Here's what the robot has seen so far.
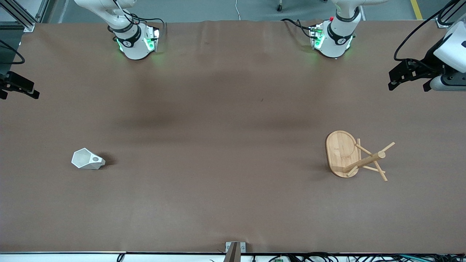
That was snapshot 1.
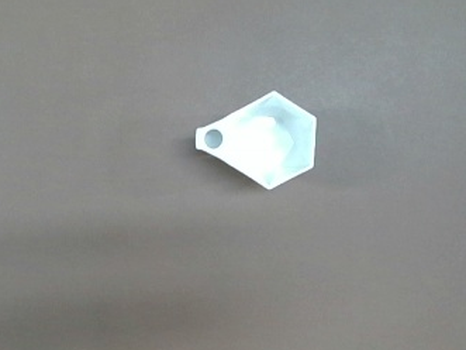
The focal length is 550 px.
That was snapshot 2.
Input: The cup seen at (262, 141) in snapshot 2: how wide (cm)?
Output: 10.3
